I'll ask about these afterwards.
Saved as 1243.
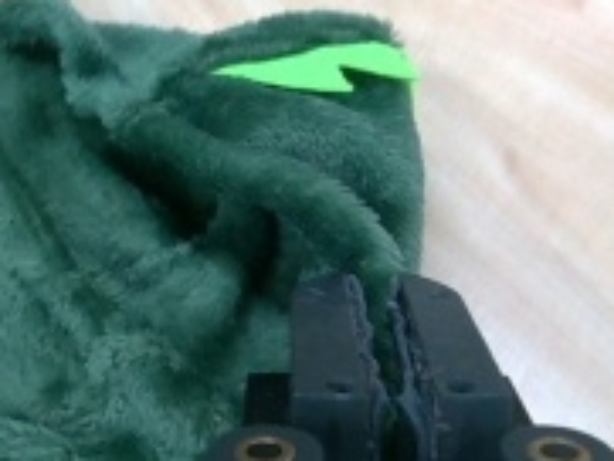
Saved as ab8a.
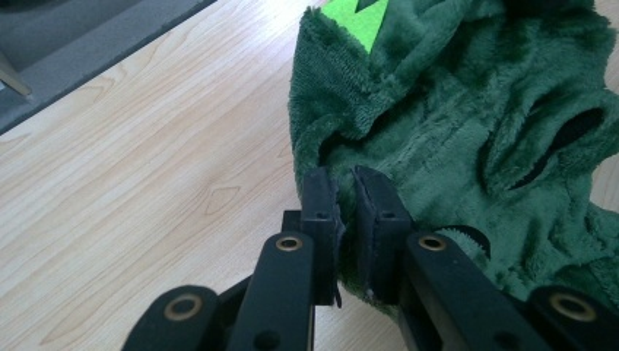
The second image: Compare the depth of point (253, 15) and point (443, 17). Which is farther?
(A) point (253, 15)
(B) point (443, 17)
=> (A) point (253, 15)
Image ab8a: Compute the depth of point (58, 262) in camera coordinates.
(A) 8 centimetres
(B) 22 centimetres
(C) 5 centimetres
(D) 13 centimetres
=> (B) 22 centimetres
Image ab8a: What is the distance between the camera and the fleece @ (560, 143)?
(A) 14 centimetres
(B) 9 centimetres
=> (A) 14 centimetres
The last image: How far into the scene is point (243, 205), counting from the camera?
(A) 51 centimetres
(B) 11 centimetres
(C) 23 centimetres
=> (C) 23 centimetres
